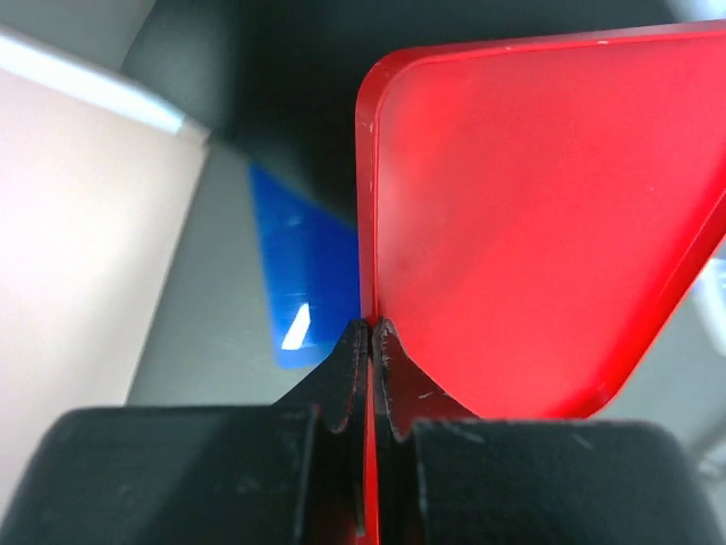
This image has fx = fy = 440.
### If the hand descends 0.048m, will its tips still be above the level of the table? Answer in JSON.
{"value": true}

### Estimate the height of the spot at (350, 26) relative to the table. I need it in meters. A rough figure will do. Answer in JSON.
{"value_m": 0.02}

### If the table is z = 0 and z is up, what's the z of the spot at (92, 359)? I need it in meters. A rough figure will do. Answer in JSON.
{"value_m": 0.00}

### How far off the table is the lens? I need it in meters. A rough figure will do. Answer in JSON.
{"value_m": 0.22}

